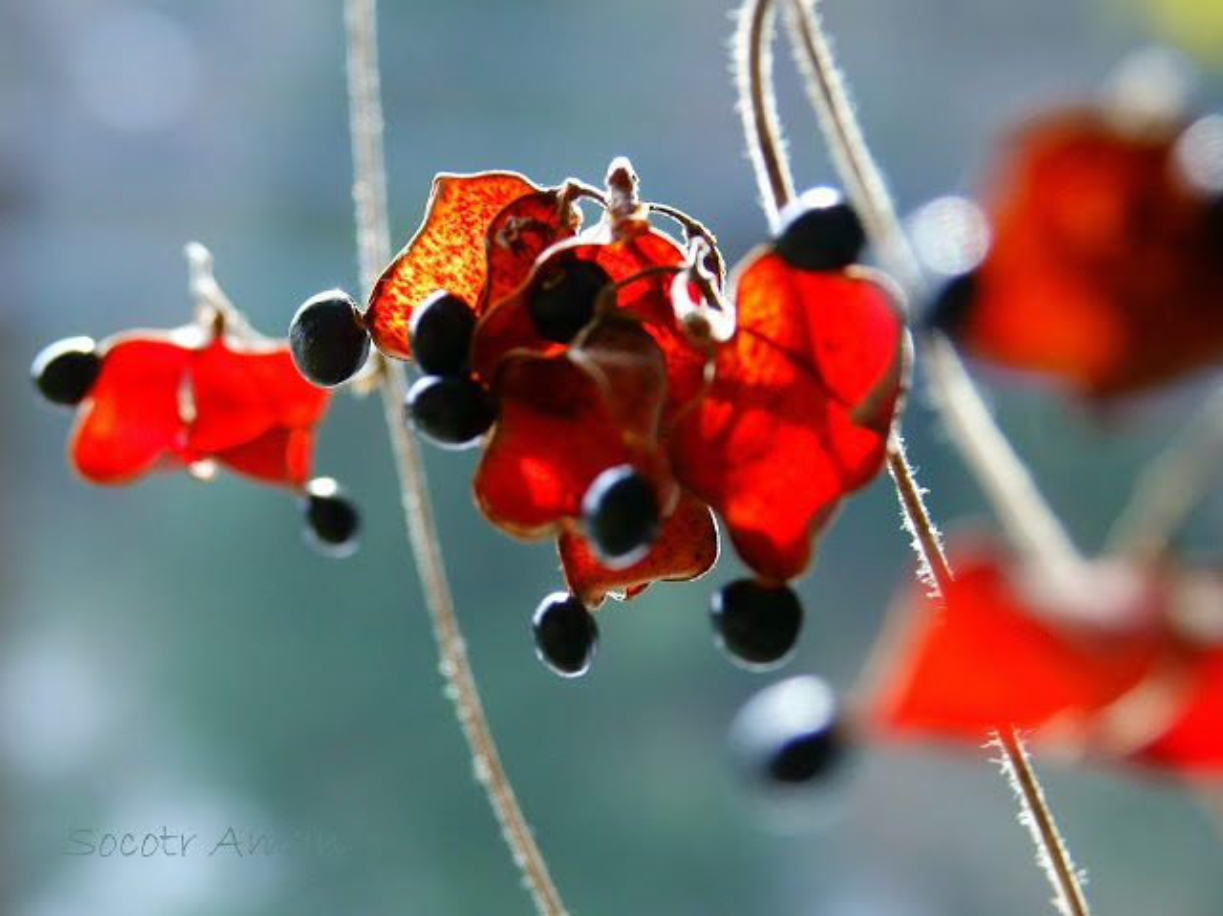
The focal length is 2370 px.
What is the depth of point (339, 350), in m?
0.131
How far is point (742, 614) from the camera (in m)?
0.118
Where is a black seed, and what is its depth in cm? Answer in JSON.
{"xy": [790, 735], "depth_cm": 9.7}
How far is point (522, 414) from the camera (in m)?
0.127
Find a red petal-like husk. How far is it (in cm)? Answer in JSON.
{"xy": [793, 410], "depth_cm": 12.6}
